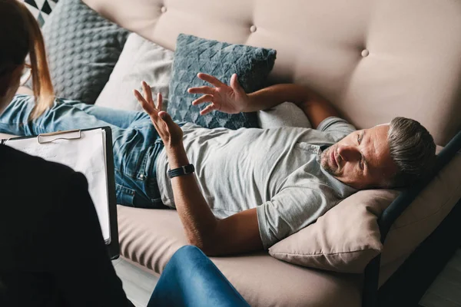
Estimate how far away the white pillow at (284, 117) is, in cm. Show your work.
Edge pixels: (257, 116), (305, 115)
Physical size ≈ 18.5 cm
Size in pixels = sqrt((305 - 257)^2 + (116 - 115)^2) = 48 px
Focal length ≈ 440 px
Depth = focal length * physical size / size in pixels = 440 * 18.5 / 48 = 169.6 cm
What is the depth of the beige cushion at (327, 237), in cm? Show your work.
Edge pixels: (288, 262), (398, 191)
Physical size ≈ 34.1 cm
Size in pixels = sqrt((398 - 288)^2 + (262 - 191)^2) = 131 px
Depth = focal length * physical size / size in pixels = 440 * 34.1 / 131 = 114.5 cm
